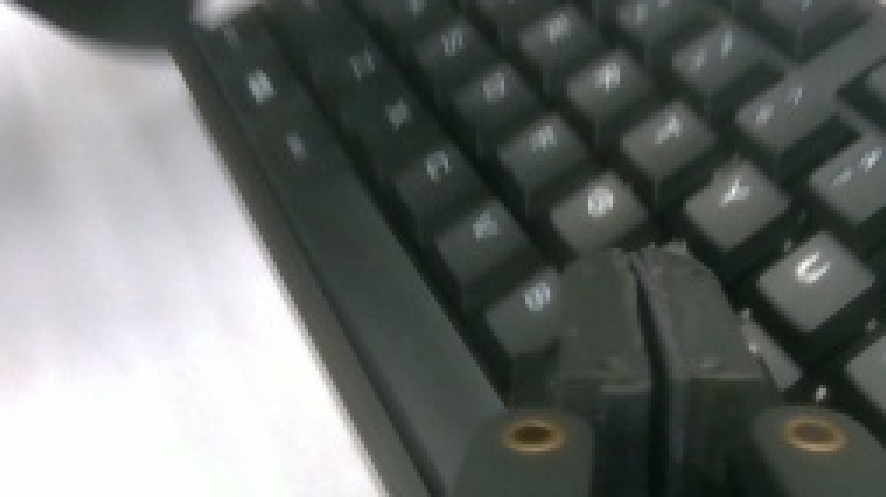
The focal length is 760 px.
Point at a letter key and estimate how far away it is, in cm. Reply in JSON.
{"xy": [593, 215], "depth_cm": 13.4}
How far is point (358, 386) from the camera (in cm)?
13.3
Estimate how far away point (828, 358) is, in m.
0.11
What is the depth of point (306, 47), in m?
0.18
